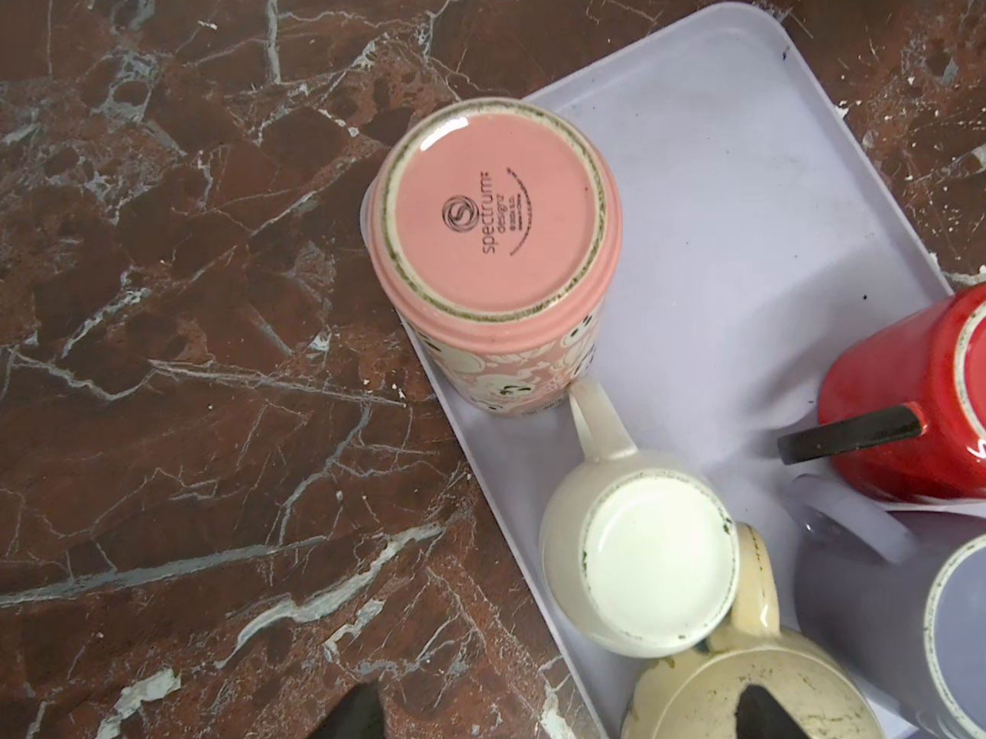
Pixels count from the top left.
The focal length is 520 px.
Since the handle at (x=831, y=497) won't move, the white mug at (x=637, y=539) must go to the right in the image to meet it.
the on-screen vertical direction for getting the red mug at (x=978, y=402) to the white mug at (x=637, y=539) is down
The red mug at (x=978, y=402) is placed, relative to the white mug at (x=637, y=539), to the right in this shot.
